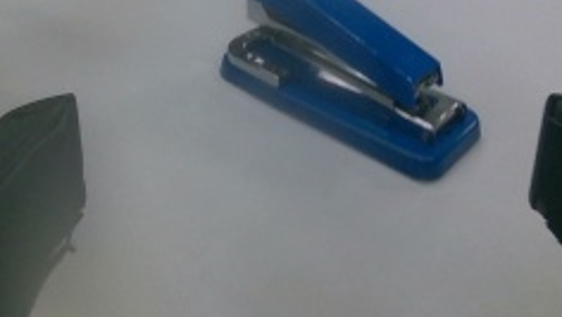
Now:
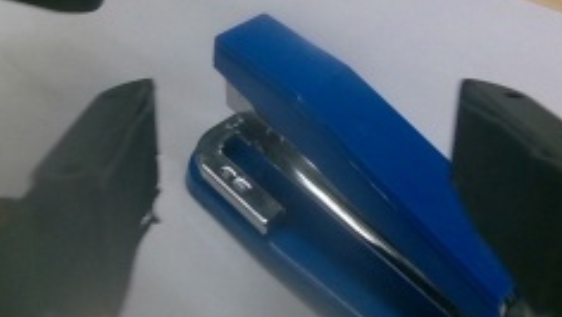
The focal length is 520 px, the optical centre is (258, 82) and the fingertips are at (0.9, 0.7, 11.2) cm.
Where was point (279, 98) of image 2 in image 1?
out of view
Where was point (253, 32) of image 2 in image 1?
out of view
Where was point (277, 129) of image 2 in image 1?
[282, 23]
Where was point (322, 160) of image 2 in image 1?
[311, 31]
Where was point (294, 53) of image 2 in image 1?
out of view
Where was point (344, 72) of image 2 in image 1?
out of view
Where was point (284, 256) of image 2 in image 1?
[290, 97]
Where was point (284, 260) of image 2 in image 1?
[290, 100]
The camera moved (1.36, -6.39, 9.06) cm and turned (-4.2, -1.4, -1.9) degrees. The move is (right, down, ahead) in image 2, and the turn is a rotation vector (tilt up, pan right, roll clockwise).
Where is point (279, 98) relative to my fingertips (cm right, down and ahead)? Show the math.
In image 1: out of view, so can't triangulate
Depth by eye ≈ 15.4 cm
Right of the camera = (x - centre x) × depth / focal length = (279 - 258) × 15.4 / 520 = 0.6 cm
Down from the camera = (y - centre y) × depth / focal length = (98 - 82) × 15.4 / 520 = 0.5 cm
Offset = (right, down, depth) - fingertips = (0.6, 0.5, 15.4) - (0.9, 0.7, 11.2) = (-0.3, -0.2, 4.2) cm
Between the fingers? no
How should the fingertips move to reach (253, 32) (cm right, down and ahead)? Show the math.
In image 1: out of view, so can't triangulate
Depth by eye ≈ 17.0 cm
Right of the camera = (x - centre x) × depth / focal length = (253 - 258) × 17.0 / 520 = -0.2 cm
Down from the camera = (y - centre y) × depth / focal length = (32 - 82) × 17.0 / 520 = -1.6 cm
Offset = (right, down, depth) - fingertips = (-0.2, -1.6, 17.0) - (0.9, 0.7, 11.2) = (-1.1, -2.3, 5.8) cm
Between the fingers? no
